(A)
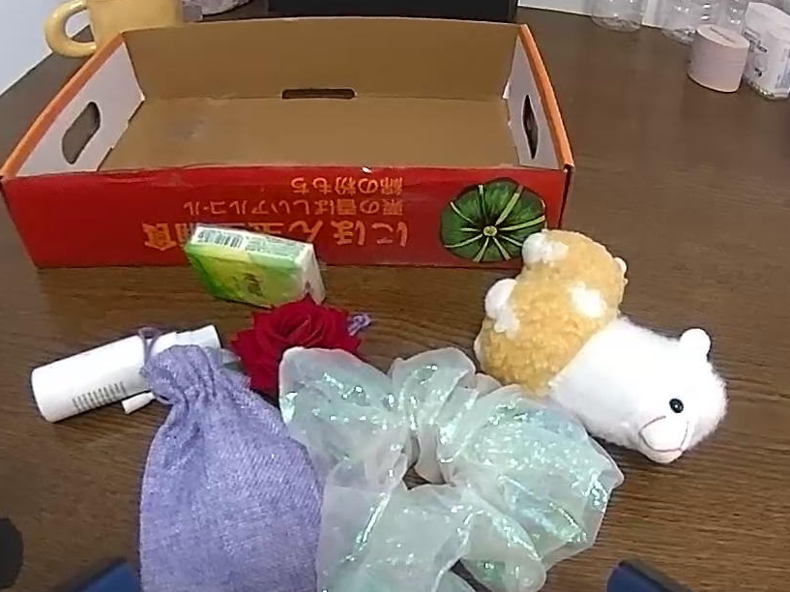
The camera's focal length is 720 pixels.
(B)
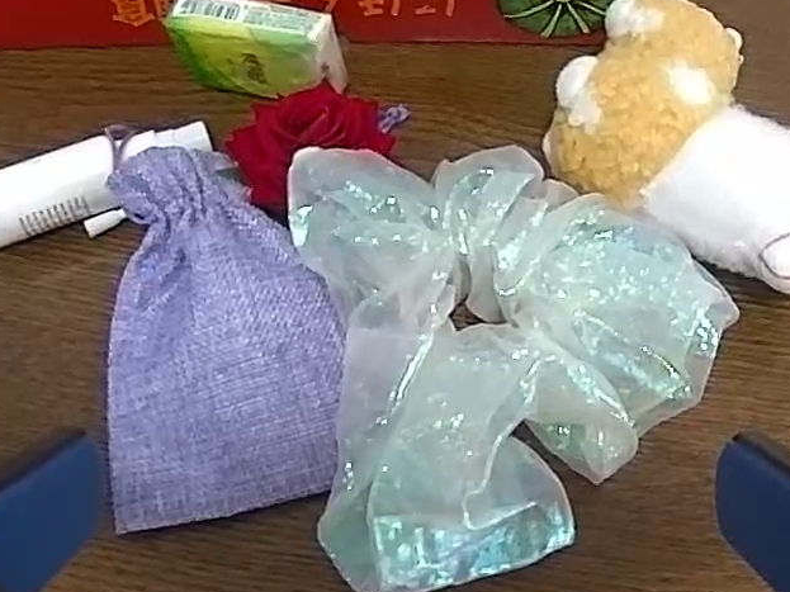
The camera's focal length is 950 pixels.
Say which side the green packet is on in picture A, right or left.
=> Left.
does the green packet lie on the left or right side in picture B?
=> Left.
